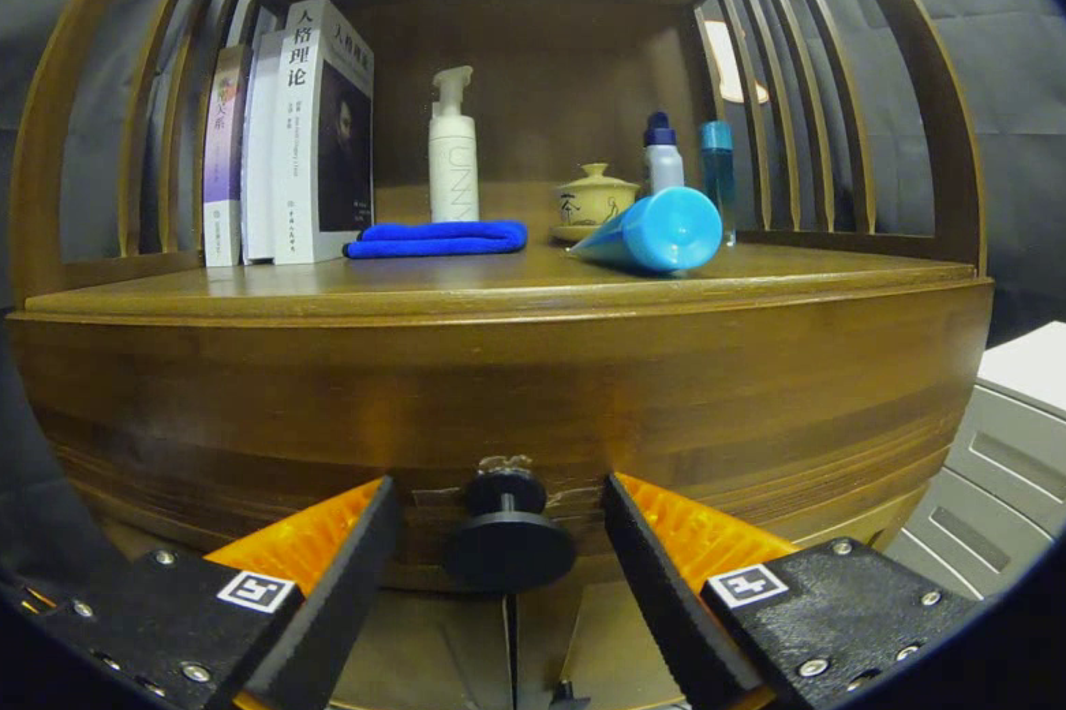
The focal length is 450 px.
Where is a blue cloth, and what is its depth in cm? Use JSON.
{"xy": [444, 238], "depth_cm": 33.2}
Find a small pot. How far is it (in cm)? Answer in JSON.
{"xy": [595, 197], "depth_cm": 35.8}
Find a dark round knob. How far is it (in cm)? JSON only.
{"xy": [511, 548], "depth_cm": 10.9}
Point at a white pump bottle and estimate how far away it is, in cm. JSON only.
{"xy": [449, 124], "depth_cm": 36.3}
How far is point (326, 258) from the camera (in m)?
0.334
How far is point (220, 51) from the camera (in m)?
0.295
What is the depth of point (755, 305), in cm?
13.0
